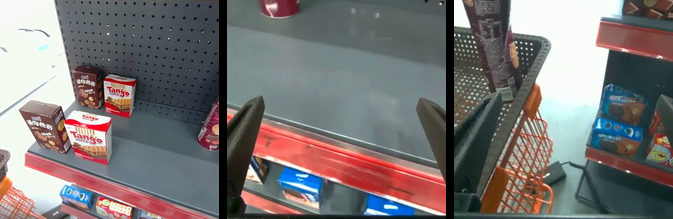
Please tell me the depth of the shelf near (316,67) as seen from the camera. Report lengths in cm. Looking through the camera, the shelf near (316,67) is about 27.3 cm away.
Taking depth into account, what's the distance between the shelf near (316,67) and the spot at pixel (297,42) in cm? Between the shelf near (316,67) and the spot at pixel (297,42), the distance is 6.8 cm.
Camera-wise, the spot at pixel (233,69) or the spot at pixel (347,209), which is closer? Of the spot at pixel (347,209) and the spot at pixel (233,69), the one nearer the lens is the spot at pixel (233,69).
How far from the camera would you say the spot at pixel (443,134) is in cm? The distance from the camera to the spot at pixel (443,134) comes out to 9.8 cm.
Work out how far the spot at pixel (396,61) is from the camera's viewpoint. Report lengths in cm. The distance between the lens and the spot at pixel (396,61) is 29.2 cm.
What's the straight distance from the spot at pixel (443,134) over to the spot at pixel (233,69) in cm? The spot at pixel (443,134) and the spot at pixel (233,69) are 25.8 cm apart.
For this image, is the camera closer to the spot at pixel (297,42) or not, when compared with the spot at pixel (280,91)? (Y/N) N
